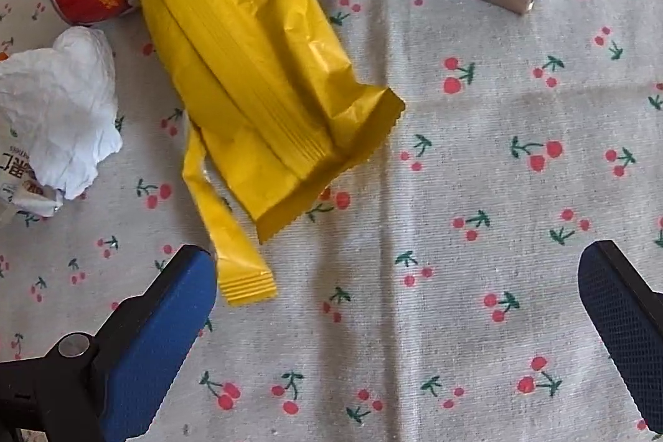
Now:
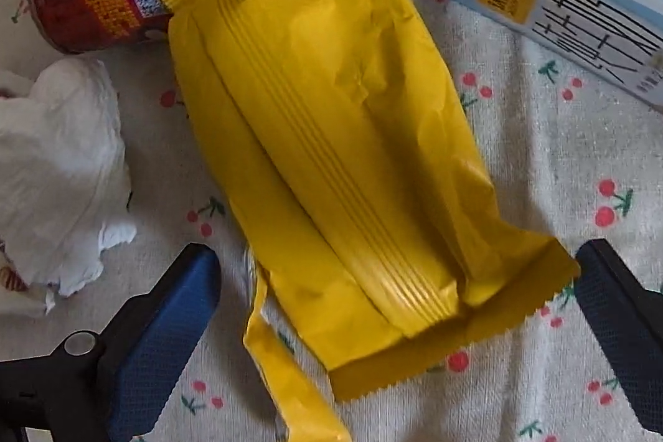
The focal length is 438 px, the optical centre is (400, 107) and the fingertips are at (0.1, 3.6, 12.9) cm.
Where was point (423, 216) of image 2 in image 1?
[297, 82]
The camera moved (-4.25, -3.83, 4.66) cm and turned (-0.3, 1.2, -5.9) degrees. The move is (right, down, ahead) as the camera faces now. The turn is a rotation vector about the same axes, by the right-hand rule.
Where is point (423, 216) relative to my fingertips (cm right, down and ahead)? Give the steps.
In image 1: (297, 82)
Lens distortion: small
Without the rotation = (297, 82) rotated by (0.3, -1.2, 5.9) degrees = (291, 69)
Parallax in y = 69 - 216 = -147 px
Pixels from centre = 69 - 107 = -38 px
Depth = (focal length · move down - pixels from centre · move ahead) / parallax = (438 · (-3.83) - (-38) · 4.66) / (-147) = (-1677.54 - (-177.08)) / (-147) = -1500.46 / (-147) = 10.2 cm
Right of the camera = (x - centre x) · depth / focal length = (423 - 400) · 10.2 / 438 = 0.5 cm
Down from the camera = (y - centre y) · depth / focal length = (216 - 107) · 10.2 / 438 = 2.5 cm
From the fingertips = (right, down, depth) - fingertips = (0.5, 2.5, 10.2) - (0.1, 3.6, 12.9) = (0.4, -1.1, -2.7) cm
Would the fingertips close on that exact spot? maybe
